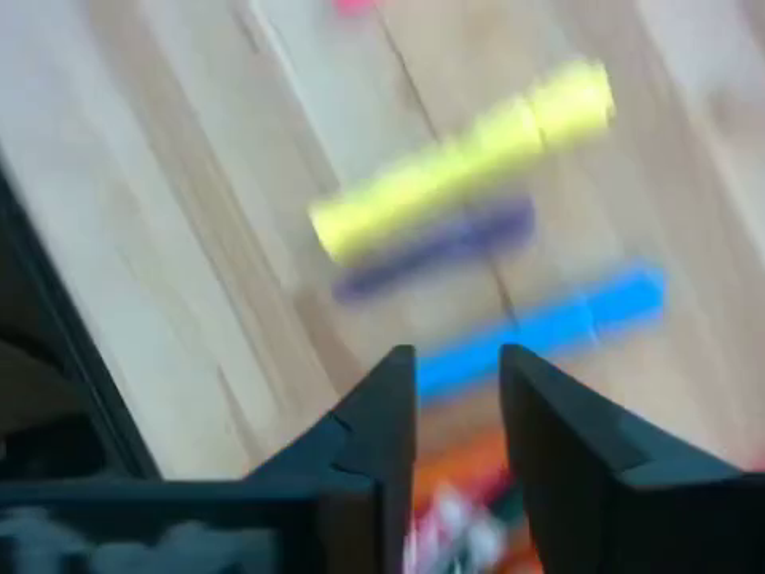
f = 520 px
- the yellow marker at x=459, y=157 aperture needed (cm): 2.6
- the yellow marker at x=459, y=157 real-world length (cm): 13.1
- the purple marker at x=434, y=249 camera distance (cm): 21.9
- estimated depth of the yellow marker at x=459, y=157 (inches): 8.1
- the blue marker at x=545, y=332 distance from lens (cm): 20.7
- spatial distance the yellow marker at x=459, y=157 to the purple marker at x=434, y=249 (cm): 3.9
